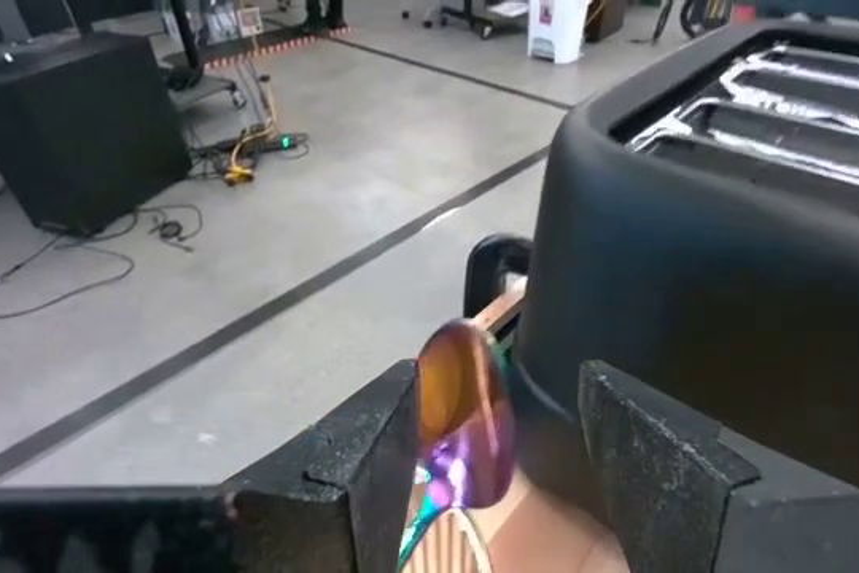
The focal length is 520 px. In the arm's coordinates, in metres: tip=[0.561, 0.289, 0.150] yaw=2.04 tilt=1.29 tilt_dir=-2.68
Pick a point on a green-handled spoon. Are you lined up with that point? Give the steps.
Green-handled spoon: pixel (463, 397)
Spot straight below the gripper: (502, 381)
Gap right in the image: about -0.008 m
Gap up in the image: about -0.002 m
Image right, in the arm's axes = (cos(yaw), sin(yaw)) = (cos(2.04), sin(2.04)) = (-0.452, 0.892)
Image up, in the arm's axes = (-sin(yaw), cos(yaw)) = (-0.892, -0.452)
Move = gap right * image right + gap up * image up = -0.008 * (-0.452, 0.892) + (-0.002) * (-0.892, -0.452) = (0.005, -0.006) m
Goal = tip + move = (0.561, 0.289) + (0.005, -0.006) = (0.566, 0.283) m
Length of the move = sqrt(0.005^2 + (-0.006)^2) = 0.008 m
Lined up (within 0.02 m)? 0.008 < 0.02, so yes
